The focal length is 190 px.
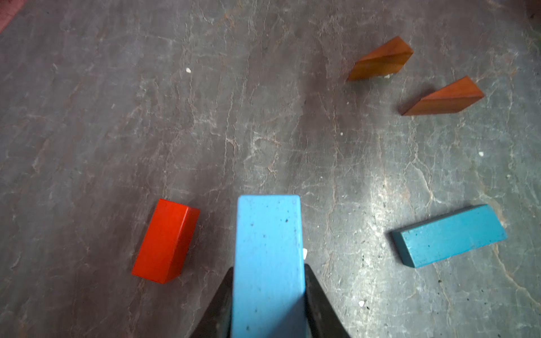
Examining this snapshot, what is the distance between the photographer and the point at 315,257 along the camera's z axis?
0.180m

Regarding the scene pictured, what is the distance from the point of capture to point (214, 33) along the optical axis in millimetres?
256

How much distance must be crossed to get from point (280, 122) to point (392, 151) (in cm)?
12.5

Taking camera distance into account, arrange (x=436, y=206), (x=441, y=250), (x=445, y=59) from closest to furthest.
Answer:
1. (x=441, y=250)
2. (x=436, y=206)
3. (x=445, y=59)

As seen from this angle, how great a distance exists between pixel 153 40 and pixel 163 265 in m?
0.264

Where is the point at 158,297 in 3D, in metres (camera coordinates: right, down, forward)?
(-0.100, 0.111, 0.173)

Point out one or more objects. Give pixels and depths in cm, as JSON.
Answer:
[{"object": "red block", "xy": [165, 239], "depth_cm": 15.8}]

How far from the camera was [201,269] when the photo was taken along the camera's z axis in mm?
177

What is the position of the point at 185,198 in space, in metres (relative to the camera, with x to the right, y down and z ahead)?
(-0.086, 0.030, 0.197)

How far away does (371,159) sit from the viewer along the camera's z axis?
0.672 feet

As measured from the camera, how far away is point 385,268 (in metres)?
0.177

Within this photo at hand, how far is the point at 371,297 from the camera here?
0.171 meters

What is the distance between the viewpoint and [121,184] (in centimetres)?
20.3

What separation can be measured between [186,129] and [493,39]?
15.75 inches

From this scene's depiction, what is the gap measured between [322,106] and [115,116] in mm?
245

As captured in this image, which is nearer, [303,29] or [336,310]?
[336,310]

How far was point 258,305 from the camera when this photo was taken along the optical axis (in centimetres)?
7.1

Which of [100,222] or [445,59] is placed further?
[445,59]
